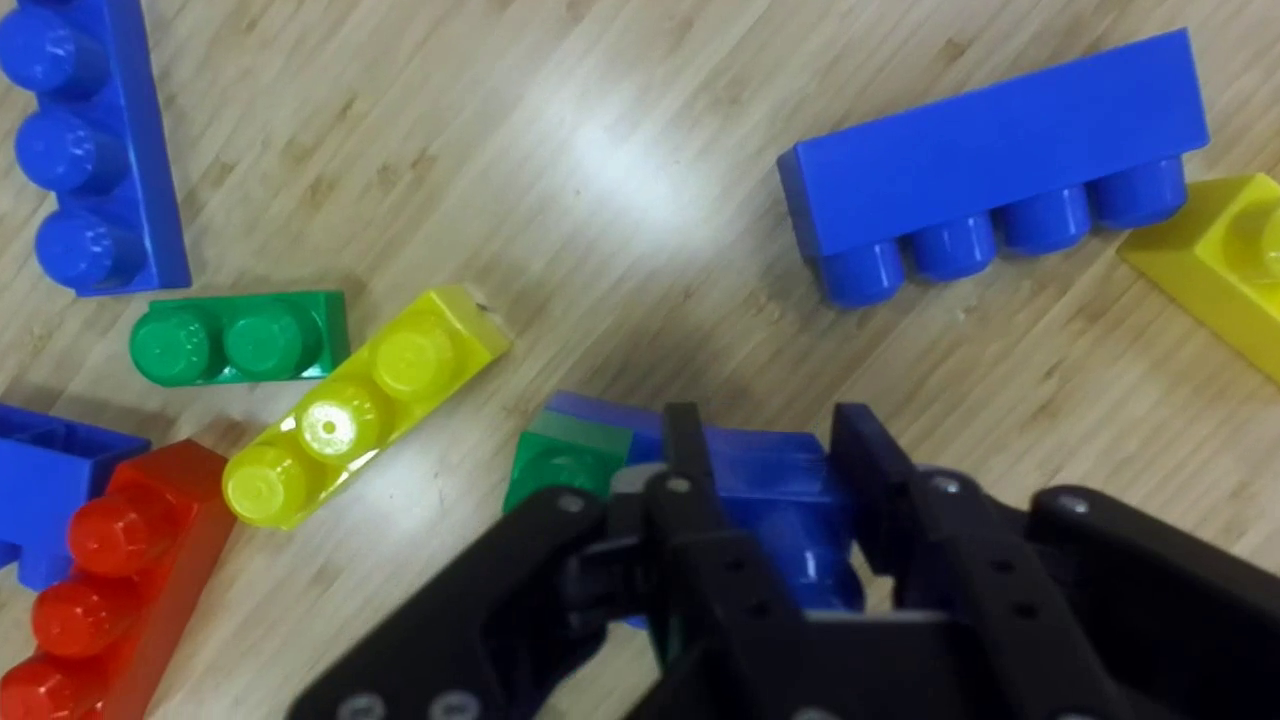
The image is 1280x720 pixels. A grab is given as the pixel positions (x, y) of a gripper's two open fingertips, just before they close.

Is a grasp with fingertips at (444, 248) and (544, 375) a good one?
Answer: No

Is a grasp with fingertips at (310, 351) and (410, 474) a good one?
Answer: Yes

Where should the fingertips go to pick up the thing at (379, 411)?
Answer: [[319, 344], [425, 460]]

